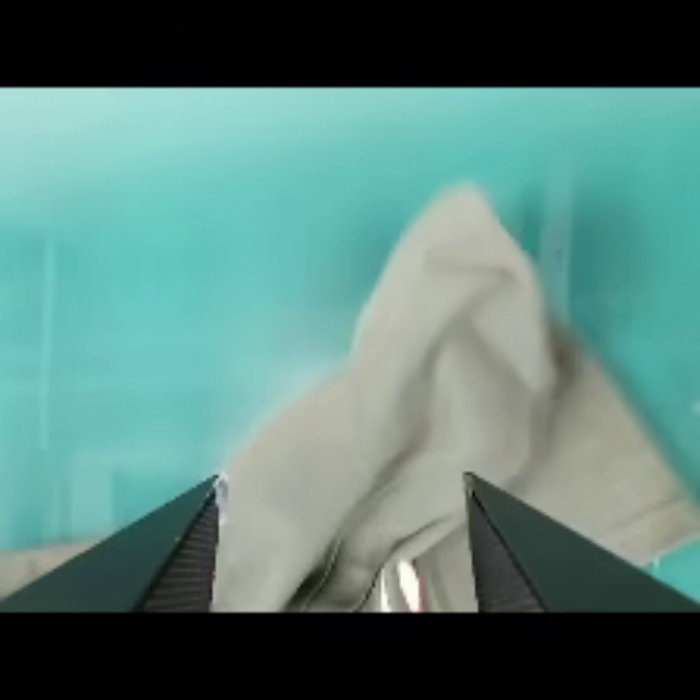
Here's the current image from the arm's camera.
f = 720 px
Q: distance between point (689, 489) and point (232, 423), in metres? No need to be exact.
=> 0.22 m.
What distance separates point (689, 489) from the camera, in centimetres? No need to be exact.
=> 32 cm.
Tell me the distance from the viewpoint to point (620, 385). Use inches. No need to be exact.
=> 13 in.
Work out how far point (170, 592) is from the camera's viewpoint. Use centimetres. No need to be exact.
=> 13 cm.
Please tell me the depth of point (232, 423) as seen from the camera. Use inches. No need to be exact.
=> 15 in.
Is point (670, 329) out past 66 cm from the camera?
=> No.
